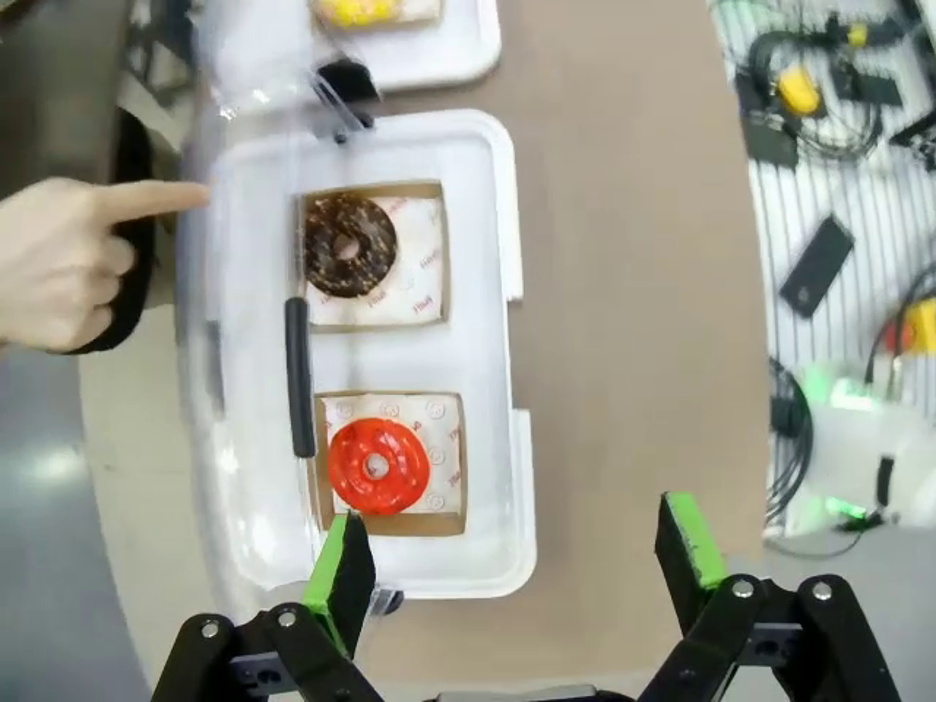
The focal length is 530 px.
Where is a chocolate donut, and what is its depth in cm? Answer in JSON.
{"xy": [340, 220], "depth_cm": 45.3}
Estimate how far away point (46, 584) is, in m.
1.53
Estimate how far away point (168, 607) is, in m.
1.48
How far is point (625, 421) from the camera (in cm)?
47.9
